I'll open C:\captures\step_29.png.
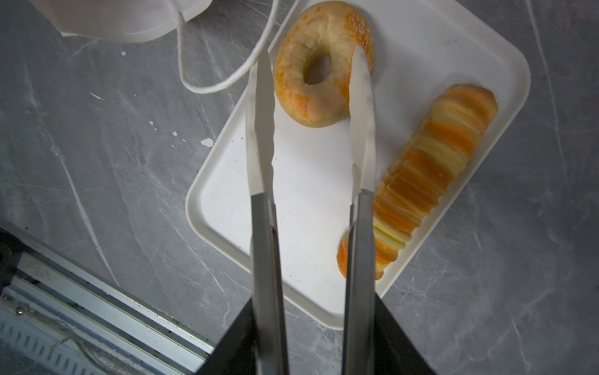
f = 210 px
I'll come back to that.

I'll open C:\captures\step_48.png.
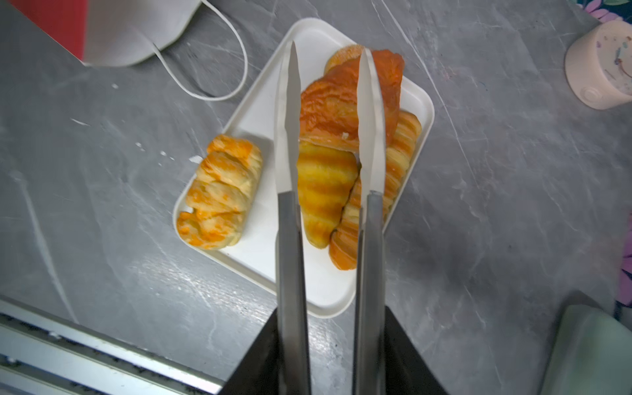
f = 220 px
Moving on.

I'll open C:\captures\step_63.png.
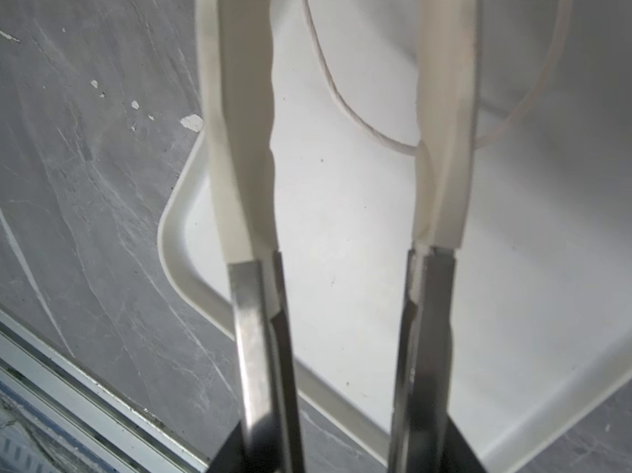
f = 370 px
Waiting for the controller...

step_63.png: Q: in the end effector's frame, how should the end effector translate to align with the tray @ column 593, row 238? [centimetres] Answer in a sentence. Along its own axes, the gripper should go toward the tray @ column 593, row 238 by 11.0 cm to the right and 0.6 cm up.
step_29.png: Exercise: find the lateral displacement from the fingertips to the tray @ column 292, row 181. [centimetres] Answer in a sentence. Lining my fingers up with the tray @ column 292, row 181 takes a sideways move of 1.9 cm to the left.
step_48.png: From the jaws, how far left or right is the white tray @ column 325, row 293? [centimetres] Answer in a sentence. Measured left/right from the fingertips, the white tray @ column 325, row 293 sits 0.4 cm to the left.
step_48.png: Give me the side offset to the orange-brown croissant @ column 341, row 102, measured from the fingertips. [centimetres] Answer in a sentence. Laterally, the orange-brown croissant @ column 341, row 102 lies away from the gripper tips by 1.4 cm to the right.
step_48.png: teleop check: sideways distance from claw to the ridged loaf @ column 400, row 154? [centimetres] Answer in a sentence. With respect to the gripper tips, the lateral displacement of the ridged loaf @ column 400, row 154 is 8.6 cm to the right.
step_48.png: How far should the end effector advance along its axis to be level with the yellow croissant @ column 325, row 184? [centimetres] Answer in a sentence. The forward distance from the fingertips along the approach axis to the yellow croissant @ column 325, row 184 is 14.8 cm.
